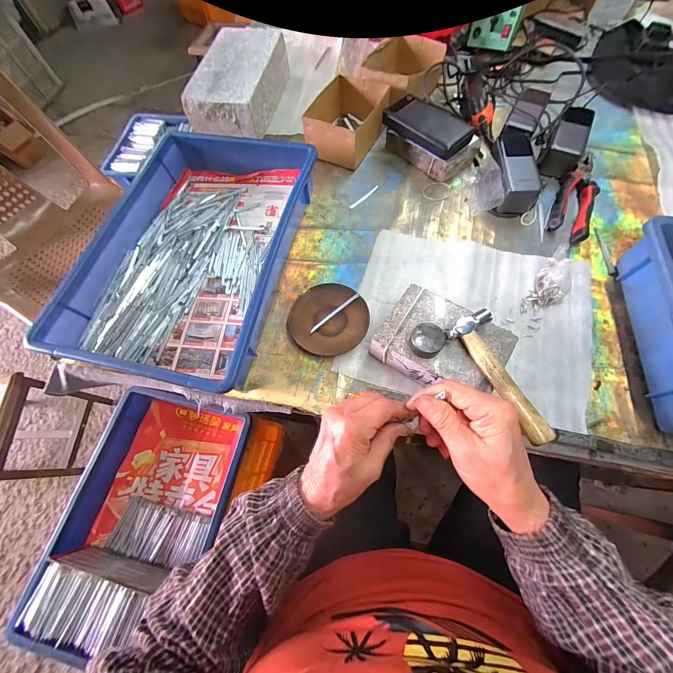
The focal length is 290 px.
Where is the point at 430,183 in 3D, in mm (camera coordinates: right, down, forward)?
(175, -288, 539)

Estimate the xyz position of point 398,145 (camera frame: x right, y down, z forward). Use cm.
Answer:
(11.9, -36.6, 55.3)

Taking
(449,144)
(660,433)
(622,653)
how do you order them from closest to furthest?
1. (622,653)
2. (660,433)
3. (449,144)

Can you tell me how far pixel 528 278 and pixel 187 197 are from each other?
2.024 feet

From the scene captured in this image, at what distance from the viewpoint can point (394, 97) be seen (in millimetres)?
562

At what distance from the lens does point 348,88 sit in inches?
23.14

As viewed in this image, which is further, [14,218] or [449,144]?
[14,218]

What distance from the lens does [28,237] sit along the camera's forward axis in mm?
689

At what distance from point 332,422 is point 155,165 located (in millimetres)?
540

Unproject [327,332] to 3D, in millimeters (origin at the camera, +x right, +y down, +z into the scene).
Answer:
(-13, -6, 423)

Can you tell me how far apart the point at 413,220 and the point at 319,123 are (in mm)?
242

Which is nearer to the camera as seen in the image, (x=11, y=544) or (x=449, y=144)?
(x=449, y=144)

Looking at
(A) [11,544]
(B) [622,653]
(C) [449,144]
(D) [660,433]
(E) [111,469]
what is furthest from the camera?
(A) [11,544]

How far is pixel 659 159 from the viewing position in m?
0.528

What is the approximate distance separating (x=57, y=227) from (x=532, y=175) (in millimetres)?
1038

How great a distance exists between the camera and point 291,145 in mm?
488

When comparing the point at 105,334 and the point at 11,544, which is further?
the point at 11,544

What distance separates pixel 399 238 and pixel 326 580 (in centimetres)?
48.3

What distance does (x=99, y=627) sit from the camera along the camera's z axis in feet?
1.556

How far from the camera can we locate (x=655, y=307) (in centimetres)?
36.8

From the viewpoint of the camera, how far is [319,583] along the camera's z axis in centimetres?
31.0

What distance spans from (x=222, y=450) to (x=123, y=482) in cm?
21.4

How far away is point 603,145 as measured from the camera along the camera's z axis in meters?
0.576
